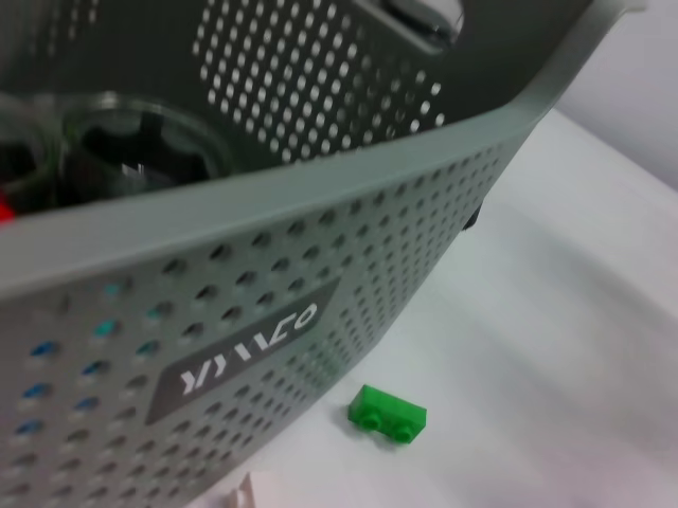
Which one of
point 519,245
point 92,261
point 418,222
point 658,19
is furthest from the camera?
point 658,19

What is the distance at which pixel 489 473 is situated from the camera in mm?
301

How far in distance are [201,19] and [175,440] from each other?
0.909ft

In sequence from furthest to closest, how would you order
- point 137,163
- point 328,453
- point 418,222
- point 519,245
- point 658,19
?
point 658,19 > point 519,245 > point 137,163 > point 328,453 > point 418,222

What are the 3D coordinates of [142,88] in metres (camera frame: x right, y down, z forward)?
(-0.116, -0.104, 0.396)

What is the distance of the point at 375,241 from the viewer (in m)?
0.174

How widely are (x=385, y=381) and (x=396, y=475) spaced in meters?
0.052

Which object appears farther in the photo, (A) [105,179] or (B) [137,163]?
(B) [137,163]

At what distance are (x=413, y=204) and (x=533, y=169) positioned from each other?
1.552 feet

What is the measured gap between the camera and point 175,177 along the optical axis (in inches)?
13.24

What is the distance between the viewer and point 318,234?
0.139m

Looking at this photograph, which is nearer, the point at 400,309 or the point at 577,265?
the point at 400,309

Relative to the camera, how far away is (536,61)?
0.878 ft

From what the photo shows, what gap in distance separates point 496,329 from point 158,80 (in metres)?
0.253

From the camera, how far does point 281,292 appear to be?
146 millimetres

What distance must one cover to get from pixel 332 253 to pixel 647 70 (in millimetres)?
756

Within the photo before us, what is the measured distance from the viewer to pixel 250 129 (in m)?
0.376

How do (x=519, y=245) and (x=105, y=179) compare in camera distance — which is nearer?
(x=105, y=179)

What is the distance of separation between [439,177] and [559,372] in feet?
0.803

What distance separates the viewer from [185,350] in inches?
5.12

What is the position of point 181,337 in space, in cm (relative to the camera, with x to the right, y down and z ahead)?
(-2.9, 1.5, 12.4)

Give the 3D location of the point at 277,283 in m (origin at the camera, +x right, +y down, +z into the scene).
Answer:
(-0.012, 0.005, 0.141)

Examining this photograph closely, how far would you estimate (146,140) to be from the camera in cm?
33.2
